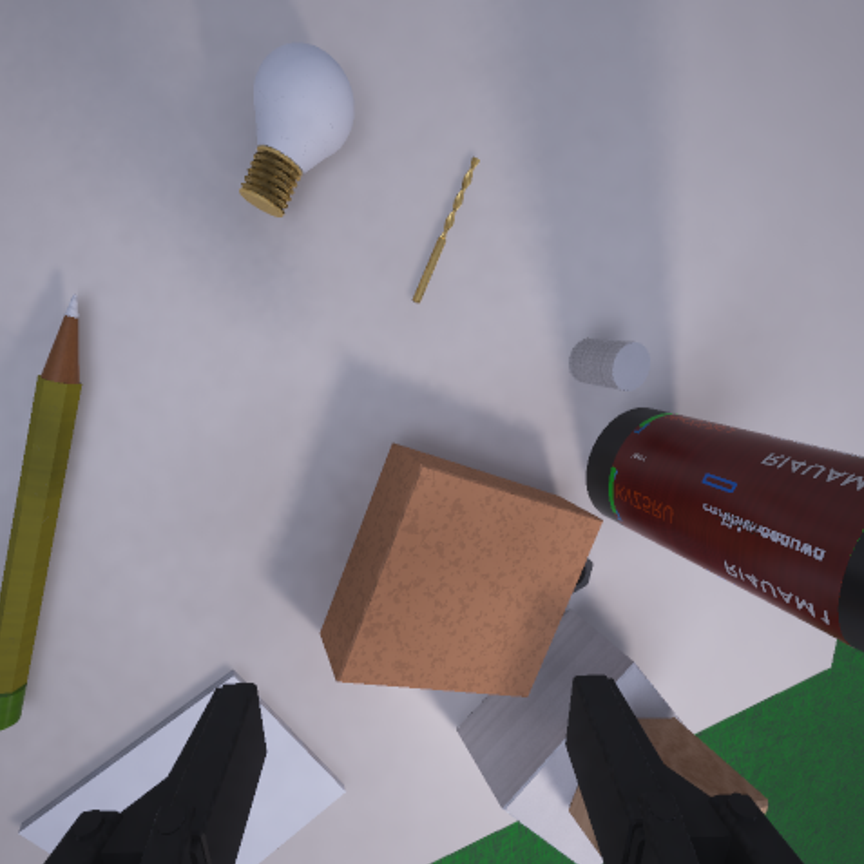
Input: how much distance between gripper fingers and the box at (537, 734)
Give it in centimeters. Round it.
Output: about 12 centimeters
Input: how much distance between gripper fingers and the tile at (151, 758)
Give it in centimeters. Round it.
Output: about 12 centimeters
Input: how much distance between gripper fingers and the box at (455, 580)
Give it in centimeters. Round it.
Output: about 6 centimeters
Input: how much distance between gripper fingers and the bulb
Give it in centimeters. Round it.
Output: about 16 centimeters
Input: how much distance between gripper fingers and the bottle
Give it in centimeters. Round it.
Output: about 13 centimeters
Input: how much distance between gripper fingers and the point at (578, 285)
Give it in centimeters. Round it.
Output: about 17 centimeters
Input: Distance of the pencil from the lens (centimeters)? Round it.
Output: about 15 centimeters
Input: Determine, in the wrist camera frame, whether the TCP must shift up or down to point straight at the drill bit.
Output: up
